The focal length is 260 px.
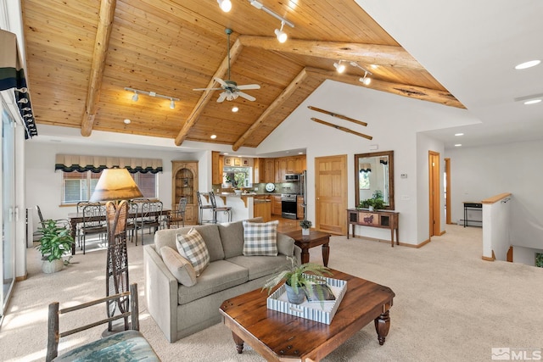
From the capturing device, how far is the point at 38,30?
12.2ft

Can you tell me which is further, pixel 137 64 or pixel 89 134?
pixel 89 134

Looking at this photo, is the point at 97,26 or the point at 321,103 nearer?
the point at 97,26

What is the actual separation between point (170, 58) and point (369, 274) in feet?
16.6

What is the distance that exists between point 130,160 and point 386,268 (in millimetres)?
7284

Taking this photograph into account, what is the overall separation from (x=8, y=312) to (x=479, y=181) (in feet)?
33.1

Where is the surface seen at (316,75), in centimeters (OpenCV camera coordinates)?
(104, -244, 594)

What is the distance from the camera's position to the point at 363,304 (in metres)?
2.03

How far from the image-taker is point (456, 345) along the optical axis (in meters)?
2.23

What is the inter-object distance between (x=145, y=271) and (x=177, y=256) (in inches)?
26.6

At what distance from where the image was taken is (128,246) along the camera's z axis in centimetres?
566

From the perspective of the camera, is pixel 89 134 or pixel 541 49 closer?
pixel 541 49

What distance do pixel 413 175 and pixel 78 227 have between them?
23.4ft

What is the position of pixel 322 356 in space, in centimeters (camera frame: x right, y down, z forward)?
(31, 105, 155)

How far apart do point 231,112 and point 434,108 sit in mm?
4638

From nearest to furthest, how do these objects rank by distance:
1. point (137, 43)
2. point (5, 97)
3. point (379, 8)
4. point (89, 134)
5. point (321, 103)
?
point (379, 8) → point (5, 97) → point (137, 43) → point (89, 134) → point (321, 103)

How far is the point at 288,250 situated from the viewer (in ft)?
11.1

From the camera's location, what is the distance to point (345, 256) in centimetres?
478

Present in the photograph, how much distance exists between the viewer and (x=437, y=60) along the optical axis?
2357 mm

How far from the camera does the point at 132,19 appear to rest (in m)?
3.92

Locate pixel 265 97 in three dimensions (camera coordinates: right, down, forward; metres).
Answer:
(-0.16, -2.15, 6.69)

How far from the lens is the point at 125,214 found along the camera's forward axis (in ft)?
8.52

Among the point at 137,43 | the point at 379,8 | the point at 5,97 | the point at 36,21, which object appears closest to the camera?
the point at 379,8
